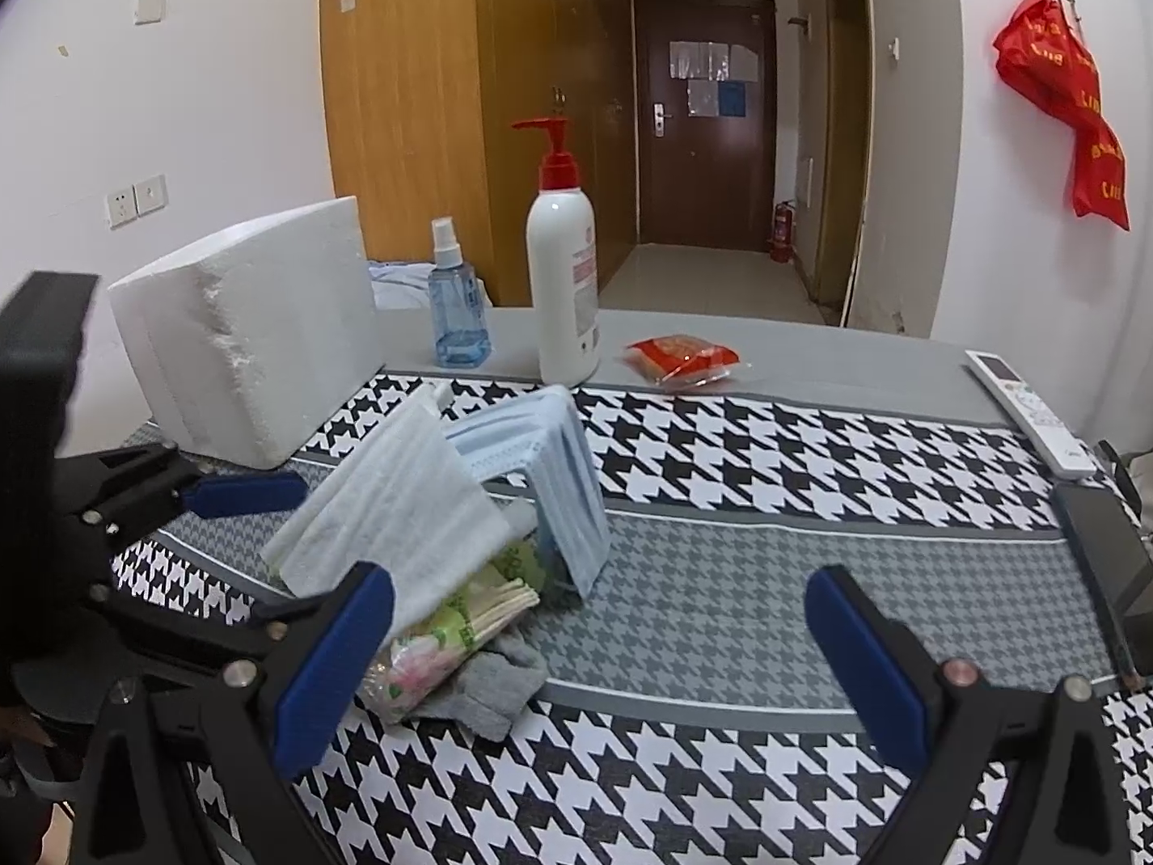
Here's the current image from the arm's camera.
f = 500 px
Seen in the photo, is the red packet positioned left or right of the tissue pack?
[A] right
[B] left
A
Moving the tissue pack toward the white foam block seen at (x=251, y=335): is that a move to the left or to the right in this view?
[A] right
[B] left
B
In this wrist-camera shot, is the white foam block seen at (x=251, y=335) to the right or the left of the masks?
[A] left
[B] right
A
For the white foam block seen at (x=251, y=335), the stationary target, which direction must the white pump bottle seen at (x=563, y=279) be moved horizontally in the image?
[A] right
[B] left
B
